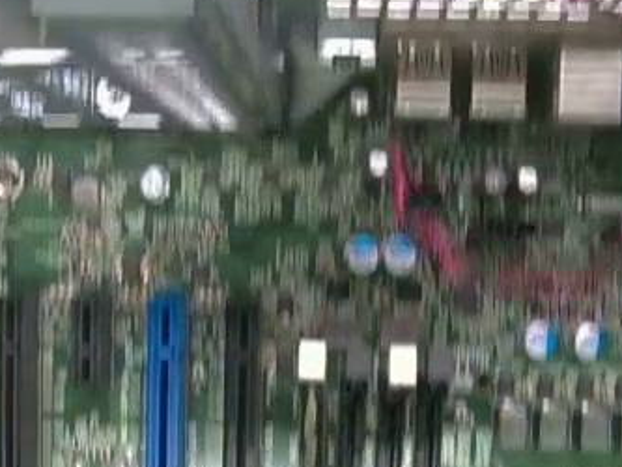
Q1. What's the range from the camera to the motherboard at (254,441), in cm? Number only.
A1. 19.3

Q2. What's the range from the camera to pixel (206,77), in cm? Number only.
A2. 12.8

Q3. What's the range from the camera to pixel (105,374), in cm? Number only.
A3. 19.3

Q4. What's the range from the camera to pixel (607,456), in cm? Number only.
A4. 19.3

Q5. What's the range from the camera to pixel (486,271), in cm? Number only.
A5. 19.5

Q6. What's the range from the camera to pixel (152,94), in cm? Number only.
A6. 14.5

